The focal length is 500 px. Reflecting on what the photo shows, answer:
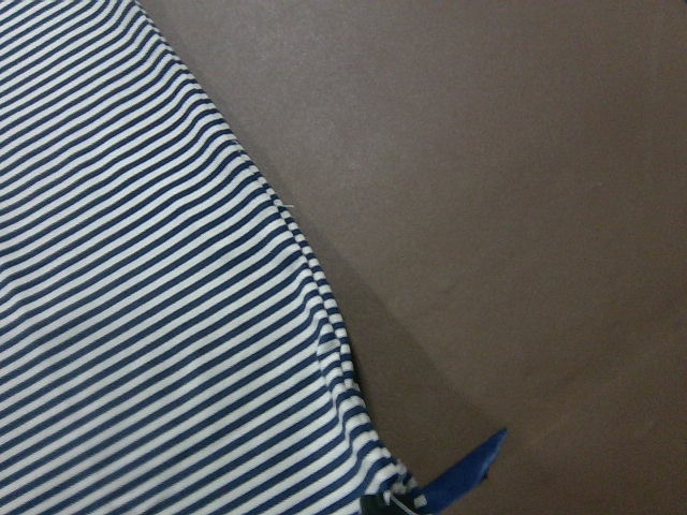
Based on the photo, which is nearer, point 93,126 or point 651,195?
point 651,195

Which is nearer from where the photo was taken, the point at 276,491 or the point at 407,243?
the point at 276,491

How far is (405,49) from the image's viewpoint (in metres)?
0.226

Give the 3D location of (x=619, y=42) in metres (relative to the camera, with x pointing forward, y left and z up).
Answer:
(0.216, -0.120, 0.093)

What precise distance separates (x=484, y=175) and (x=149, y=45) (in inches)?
6.66

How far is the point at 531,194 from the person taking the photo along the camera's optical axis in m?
0.206

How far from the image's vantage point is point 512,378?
0.190 meters

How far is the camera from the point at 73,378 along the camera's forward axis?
0.679ft

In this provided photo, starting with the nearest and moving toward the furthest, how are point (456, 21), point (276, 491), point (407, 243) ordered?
point (276, 491) < point (407, 243) < point (456, 21)

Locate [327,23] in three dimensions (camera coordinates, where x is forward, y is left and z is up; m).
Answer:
(0.233, 0.008, 0.109)

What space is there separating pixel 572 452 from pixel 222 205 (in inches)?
6.67

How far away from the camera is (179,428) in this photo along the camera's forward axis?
7.68 inches

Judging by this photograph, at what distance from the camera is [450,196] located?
0.209m

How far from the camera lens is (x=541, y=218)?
203 mm

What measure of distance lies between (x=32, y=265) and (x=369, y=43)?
18.2cm

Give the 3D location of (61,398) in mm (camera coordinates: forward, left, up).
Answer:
(205, 117, -59)

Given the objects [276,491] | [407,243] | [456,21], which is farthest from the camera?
[456,21]

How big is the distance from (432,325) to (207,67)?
0.516 feet

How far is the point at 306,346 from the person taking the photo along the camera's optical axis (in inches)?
7.69

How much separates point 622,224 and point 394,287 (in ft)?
0.310

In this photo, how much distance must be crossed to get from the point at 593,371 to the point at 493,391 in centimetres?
3.8

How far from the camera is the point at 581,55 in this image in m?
0.217
